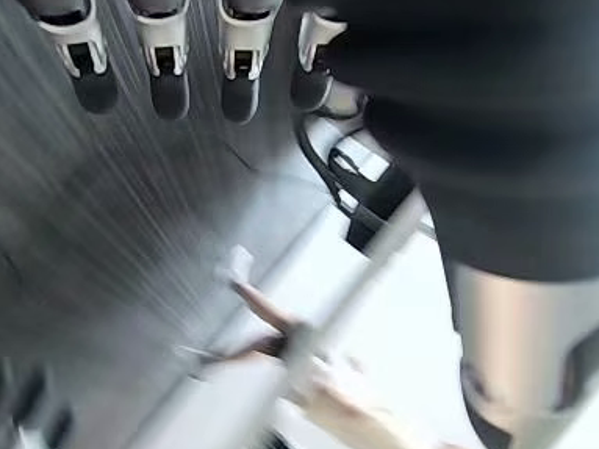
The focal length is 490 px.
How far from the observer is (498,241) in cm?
7.4

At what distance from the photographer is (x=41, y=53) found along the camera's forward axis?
0.56 meters

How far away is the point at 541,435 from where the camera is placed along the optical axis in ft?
0.38

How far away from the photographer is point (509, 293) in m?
0.08

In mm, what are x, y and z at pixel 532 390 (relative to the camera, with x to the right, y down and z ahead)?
(45, 32, 103)

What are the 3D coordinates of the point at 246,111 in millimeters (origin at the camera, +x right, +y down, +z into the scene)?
(-24, -50, 214)

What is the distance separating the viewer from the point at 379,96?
66 mm

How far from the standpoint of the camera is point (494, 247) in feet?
0.25

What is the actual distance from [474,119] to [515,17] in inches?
0.47

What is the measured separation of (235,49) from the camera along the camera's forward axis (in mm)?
135

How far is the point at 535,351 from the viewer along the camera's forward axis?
3.63 inches

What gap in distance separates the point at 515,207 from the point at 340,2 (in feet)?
0.11

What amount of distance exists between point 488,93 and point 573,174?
15mm

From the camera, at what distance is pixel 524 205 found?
6.6 cm

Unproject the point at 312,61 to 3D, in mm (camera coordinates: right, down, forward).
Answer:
(3, -42, 127)

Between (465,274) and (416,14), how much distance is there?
0.05m
